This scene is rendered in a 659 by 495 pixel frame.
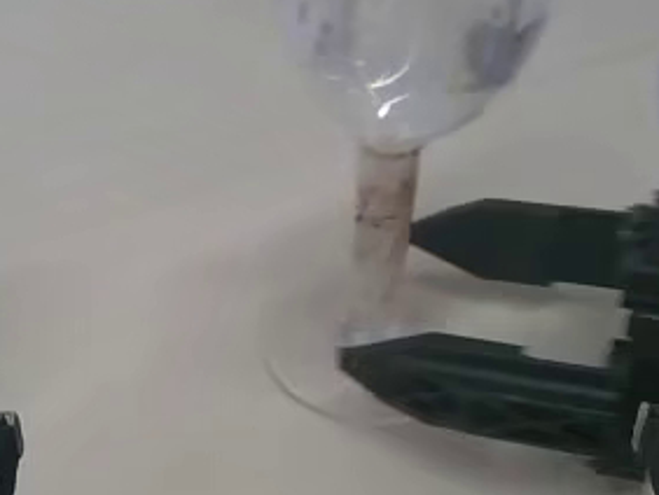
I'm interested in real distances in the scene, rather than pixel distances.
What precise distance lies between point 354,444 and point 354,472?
10 mm

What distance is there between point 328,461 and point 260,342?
0.06m

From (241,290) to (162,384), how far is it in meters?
0.05

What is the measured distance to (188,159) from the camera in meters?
0.39

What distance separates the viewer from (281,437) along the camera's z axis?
0.845 feet

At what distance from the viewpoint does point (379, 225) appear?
268 mm

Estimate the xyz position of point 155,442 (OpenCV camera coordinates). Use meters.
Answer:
(-0.049, 0.055, 0.254)

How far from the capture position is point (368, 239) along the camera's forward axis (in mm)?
273

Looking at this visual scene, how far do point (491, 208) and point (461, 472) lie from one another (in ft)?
0.31

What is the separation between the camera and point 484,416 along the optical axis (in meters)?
0.24

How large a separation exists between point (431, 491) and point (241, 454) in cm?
5.3

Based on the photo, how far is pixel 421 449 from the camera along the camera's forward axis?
0.26 metres

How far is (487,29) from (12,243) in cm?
19.5

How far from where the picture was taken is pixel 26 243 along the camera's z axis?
0.33m

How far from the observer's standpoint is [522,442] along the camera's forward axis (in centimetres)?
23.8

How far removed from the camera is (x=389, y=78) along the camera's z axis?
22.3 centimetres

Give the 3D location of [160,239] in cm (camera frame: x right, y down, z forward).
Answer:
(-6.2, -0.3, 33.8)

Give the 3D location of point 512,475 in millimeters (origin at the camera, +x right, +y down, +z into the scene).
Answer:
(50, 62, 249)
